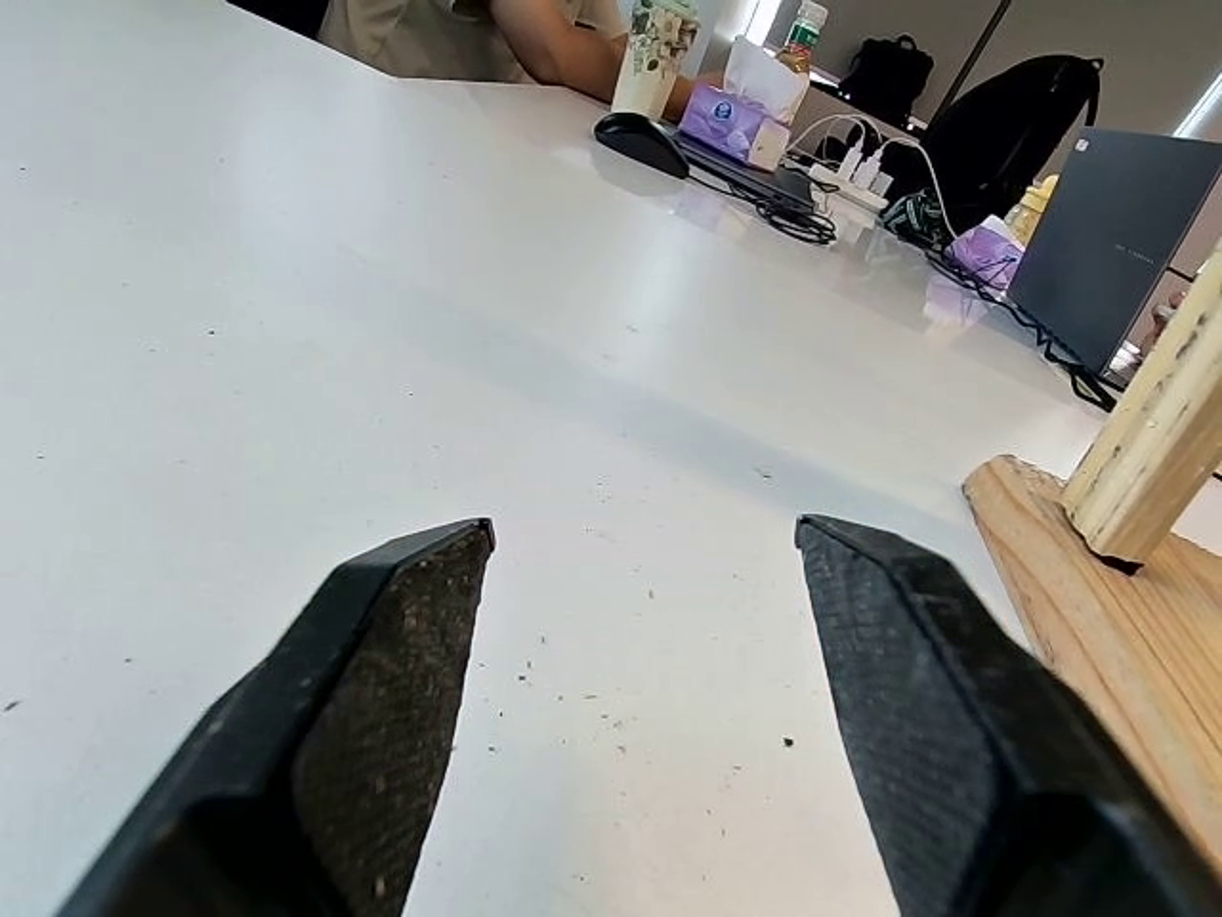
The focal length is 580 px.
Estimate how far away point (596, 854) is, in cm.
10.2
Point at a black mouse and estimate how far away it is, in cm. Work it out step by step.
Location: (625, 132)
Opposite edges: (602, 119), (686, 161)
Size in pixels = sqrt((686 - 602)**2 + (161 - 119)**2) = 94 px
True size ~ 9.8 cm
Depth = focal length * true size / size in pixels = 580 * 9.8 / 94 = 60.5 cm
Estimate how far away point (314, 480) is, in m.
0.141
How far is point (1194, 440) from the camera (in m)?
0.194
